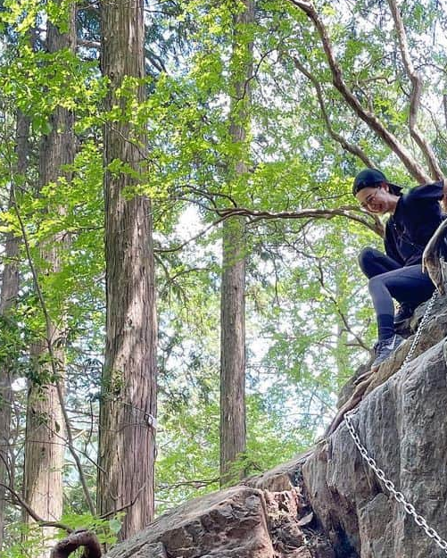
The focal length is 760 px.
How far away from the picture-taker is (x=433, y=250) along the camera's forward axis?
5.53 meters

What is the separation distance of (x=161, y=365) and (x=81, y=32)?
6126 mm

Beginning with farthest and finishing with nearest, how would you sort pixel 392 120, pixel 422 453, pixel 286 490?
pixel 392 120 > pixel 286 490 > pixel 422 453

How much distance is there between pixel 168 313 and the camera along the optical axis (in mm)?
16856

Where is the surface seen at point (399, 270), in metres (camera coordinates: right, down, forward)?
(1.44, -0.06, 6.18)

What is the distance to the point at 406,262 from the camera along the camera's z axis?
6.56 meters

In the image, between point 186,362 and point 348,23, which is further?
point 186,362

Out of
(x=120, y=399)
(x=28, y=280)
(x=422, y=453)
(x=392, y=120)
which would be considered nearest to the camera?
(x=422, y=453)

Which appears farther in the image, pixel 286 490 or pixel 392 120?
pixel 392 120

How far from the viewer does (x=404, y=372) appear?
4.53 meters

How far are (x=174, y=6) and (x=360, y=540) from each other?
10.2m

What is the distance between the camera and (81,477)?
279 inches

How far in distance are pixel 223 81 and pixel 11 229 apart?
9.76 feet

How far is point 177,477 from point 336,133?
7213 millimetres

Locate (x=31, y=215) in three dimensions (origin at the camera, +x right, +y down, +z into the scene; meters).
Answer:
(-2.23, -0.70, 9.45)

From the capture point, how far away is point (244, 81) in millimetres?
9367

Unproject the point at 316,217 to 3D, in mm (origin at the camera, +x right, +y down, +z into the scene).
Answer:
(1171, -750, 9599)

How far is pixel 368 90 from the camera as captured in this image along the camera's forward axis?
9.67 metres

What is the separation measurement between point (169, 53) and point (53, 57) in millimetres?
6806

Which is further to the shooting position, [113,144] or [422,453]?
[113,144]

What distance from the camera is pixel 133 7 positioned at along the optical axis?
921cm

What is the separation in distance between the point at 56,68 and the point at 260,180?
2450mm

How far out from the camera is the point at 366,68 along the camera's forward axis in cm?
951
